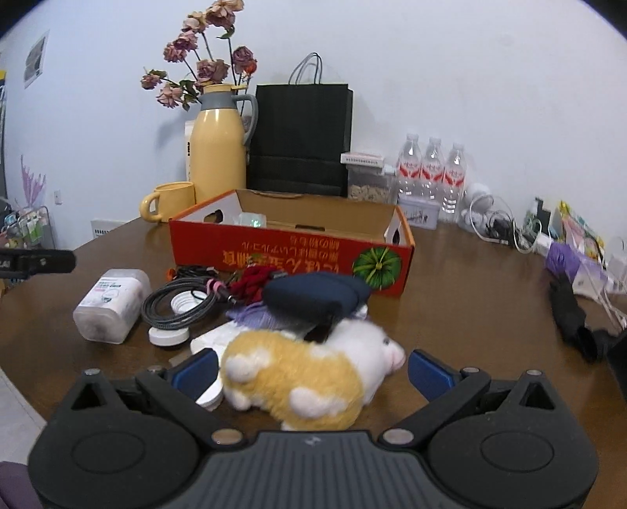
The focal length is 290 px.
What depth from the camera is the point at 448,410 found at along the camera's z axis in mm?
65

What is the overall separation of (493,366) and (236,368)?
245 mm

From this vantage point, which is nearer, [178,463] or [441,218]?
[178,463]

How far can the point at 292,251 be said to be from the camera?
1.149 feet

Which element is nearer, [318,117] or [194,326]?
[194,326]

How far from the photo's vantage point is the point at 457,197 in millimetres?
680

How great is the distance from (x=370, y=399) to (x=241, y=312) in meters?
0.144

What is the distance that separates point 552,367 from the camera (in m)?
0.237

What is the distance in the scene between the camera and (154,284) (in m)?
0.347

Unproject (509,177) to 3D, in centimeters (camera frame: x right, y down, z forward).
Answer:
(55.0, -29.6, 64.5)

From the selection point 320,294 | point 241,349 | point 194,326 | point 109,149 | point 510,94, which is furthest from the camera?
point 109,149

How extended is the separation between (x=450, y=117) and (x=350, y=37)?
0.355 metres

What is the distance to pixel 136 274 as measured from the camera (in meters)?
0.280

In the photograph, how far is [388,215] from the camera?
1.725 feet

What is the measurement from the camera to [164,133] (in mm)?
841

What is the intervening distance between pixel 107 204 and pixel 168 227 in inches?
33.03

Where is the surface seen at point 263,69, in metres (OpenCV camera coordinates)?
(-0.147, -0.625, 0.680)
